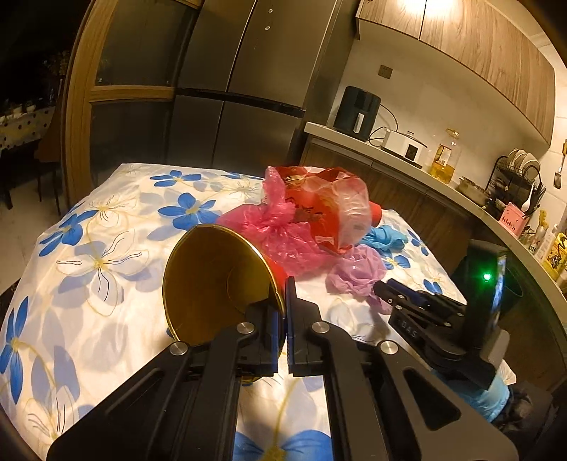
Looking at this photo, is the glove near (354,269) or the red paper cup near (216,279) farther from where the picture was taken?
The glove, it's more distant.
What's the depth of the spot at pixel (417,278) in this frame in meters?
The camera is 0.314 meters from the spot at pixel (417,278).
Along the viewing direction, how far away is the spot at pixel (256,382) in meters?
The depth is 0.130 meters.
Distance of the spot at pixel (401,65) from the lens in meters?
The camera is 0.986 meters from the spot at pixel (401,65).
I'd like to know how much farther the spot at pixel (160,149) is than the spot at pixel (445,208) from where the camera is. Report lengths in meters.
About 0.280 meters.
